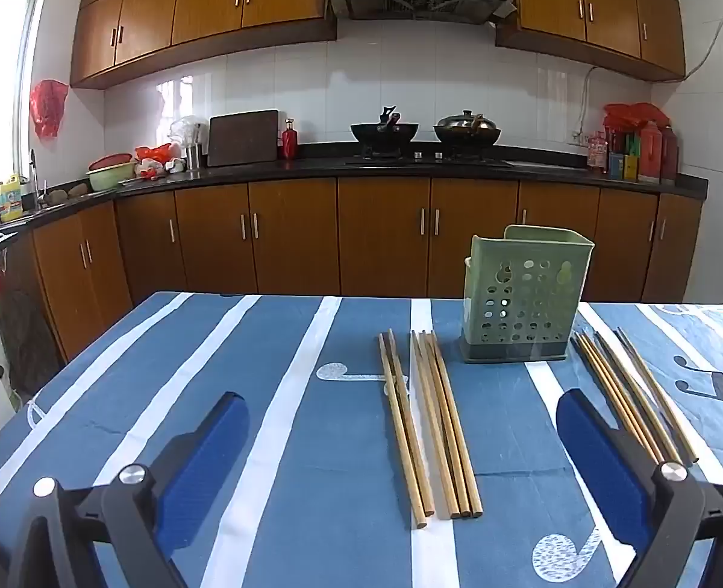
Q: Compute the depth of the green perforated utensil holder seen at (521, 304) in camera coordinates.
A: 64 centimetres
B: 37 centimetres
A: B
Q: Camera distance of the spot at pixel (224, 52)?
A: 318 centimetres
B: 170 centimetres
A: B
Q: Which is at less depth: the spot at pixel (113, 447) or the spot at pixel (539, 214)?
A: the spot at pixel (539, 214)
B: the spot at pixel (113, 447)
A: B
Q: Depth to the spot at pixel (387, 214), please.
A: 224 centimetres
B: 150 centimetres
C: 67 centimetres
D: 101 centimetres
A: B
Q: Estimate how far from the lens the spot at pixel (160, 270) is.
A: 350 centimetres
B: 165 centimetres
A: B
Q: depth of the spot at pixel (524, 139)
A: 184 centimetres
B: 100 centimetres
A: A
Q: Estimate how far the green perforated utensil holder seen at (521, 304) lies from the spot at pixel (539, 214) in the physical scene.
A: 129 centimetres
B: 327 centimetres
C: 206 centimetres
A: A
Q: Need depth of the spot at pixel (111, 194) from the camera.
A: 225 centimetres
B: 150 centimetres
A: B
